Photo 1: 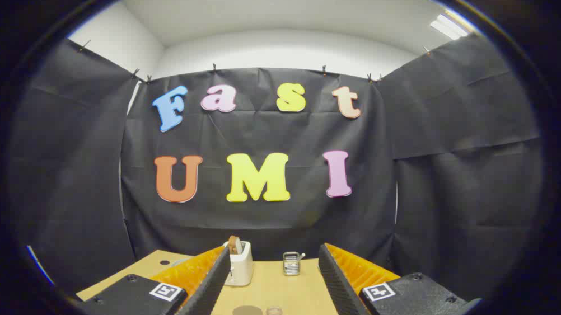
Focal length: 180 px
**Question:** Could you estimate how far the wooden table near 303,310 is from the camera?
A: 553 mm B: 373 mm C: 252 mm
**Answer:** B

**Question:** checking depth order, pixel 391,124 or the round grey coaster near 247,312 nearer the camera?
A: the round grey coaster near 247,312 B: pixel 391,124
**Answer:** A

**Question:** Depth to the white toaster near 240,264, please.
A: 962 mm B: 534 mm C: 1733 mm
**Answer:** B

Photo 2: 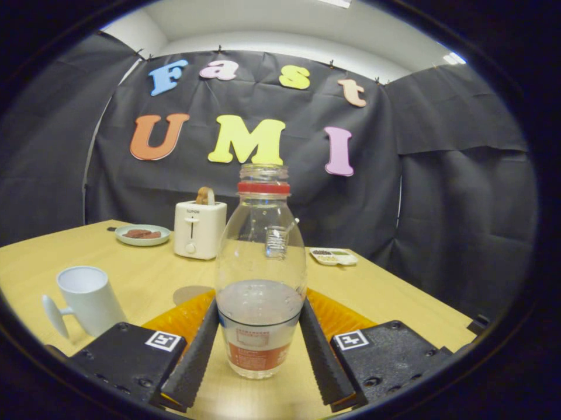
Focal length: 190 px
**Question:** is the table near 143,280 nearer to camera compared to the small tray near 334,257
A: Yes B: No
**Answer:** A

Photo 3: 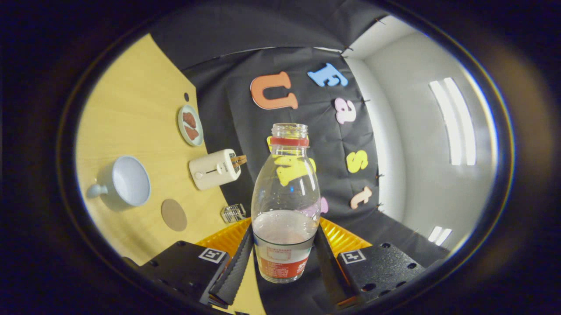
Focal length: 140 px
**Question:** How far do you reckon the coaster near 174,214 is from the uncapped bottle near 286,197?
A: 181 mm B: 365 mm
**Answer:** B

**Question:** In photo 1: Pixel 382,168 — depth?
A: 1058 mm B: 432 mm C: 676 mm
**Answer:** A

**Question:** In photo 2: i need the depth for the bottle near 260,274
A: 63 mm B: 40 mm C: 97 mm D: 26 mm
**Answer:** C

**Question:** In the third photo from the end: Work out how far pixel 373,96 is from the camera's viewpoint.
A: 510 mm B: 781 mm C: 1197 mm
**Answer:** C

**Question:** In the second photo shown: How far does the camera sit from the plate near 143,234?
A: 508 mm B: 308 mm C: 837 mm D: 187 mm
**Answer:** A

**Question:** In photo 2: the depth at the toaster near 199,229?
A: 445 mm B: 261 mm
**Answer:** A

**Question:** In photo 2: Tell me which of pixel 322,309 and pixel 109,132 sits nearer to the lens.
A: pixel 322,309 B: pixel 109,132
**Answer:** A

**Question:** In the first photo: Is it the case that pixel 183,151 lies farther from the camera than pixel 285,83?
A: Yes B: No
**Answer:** B

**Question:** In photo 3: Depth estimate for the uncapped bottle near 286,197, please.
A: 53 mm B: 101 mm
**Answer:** B

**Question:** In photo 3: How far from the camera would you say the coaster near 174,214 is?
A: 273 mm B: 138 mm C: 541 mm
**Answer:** A

